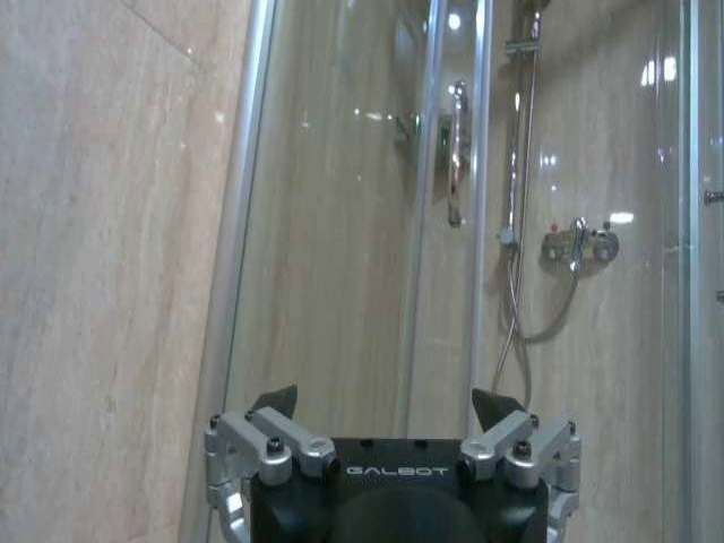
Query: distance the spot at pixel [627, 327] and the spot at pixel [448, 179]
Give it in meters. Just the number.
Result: 0.828
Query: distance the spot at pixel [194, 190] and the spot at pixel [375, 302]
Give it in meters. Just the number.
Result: 0.625
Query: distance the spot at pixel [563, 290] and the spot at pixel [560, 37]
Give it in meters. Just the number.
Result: 0.609
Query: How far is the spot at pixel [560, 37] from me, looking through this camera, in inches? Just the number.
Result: 46.8
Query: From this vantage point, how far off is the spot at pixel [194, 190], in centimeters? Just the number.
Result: 63.6
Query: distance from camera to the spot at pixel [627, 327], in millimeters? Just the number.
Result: 1023
